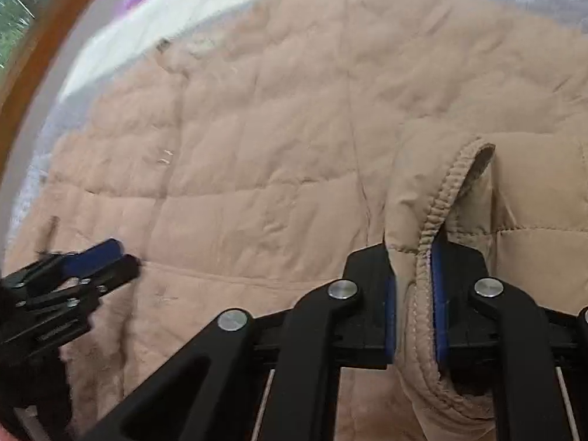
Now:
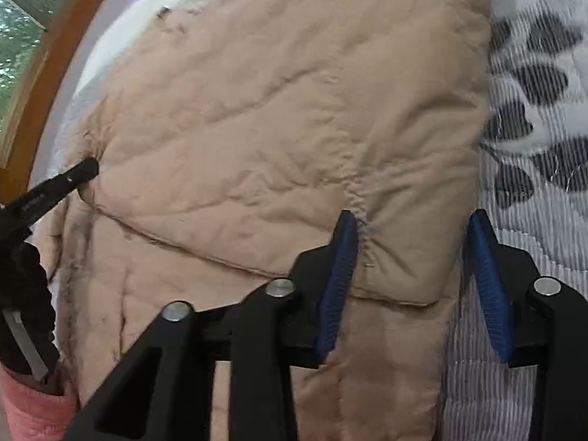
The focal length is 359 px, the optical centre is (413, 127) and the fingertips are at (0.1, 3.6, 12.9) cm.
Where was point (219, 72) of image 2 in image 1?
[227, 140]
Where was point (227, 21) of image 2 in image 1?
[233, 82]
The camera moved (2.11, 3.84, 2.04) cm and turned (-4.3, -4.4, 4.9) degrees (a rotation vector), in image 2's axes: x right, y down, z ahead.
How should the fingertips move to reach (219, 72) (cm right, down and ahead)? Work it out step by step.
Match in image 1: (227, 140)
Lens distortion: too large to triangulate
Estimated depth ~ 20.2 cm
Right of the camera ~ -12.3 cm
Down from the camera ~ -3.5 cm
Offset = (right, down, depth) - fingertips = (-12.3, -3.5, 20.2) - (0.1, 3.6, 12.9) = (-12.4, -7.1, 7.3) cm
If I closed now, would that point be between the fingertips? no
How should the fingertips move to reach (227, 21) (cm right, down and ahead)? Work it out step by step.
Match in image 1: (233, 82)
Lens distortion: too large to triangulate
Estimated depth ~ 23.4 cm
Right of the camera ~ -13.9 cm
Down from the camera ~ -7.9 cm
Offset = (right, down, depth) - fingertips = (-13.9, -7.9, 23.4) - (0.1, 3.6, 12.9) = (-14.0, -11.5, 10.5) cm
If I closed now, would that point be between the fingertips? no
